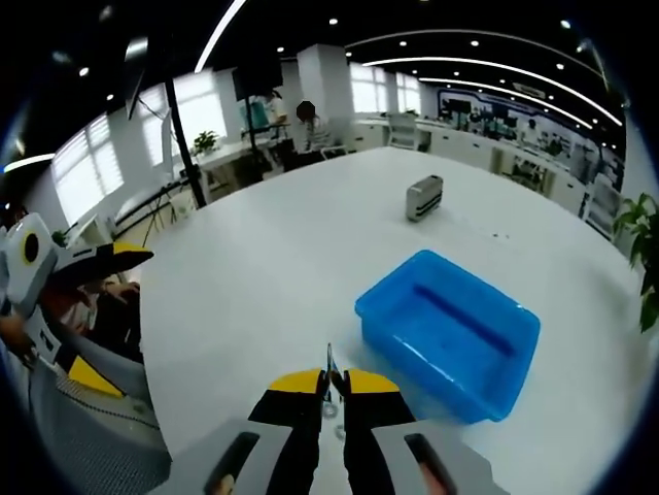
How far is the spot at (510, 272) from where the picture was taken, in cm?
Depth: 26.2 centimeters.
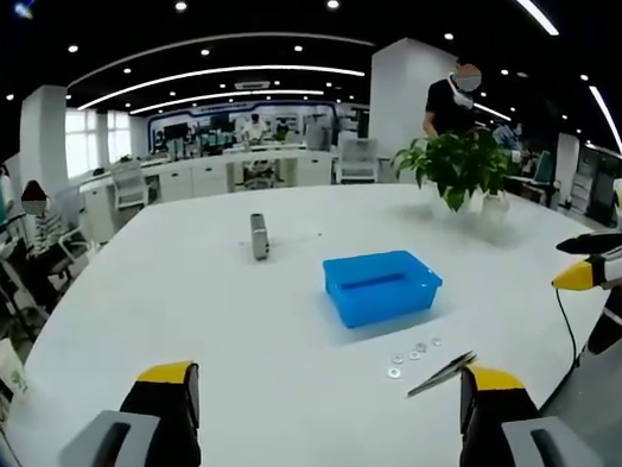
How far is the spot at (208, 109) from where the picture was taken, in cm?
Depth: 502.3 centimeters.
